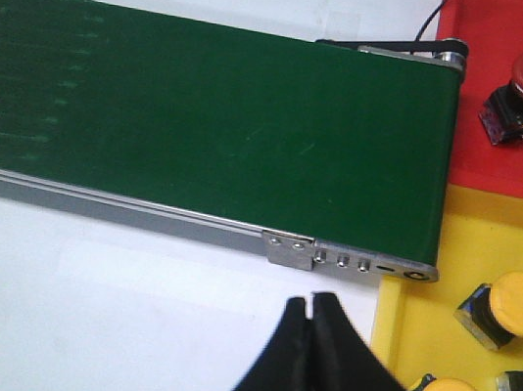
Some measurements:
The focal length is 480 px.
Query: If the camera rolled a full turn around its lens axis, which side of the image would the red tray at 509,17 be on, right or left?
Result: Right
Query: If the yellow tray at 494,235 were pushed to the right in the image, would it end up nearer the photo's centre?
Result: No
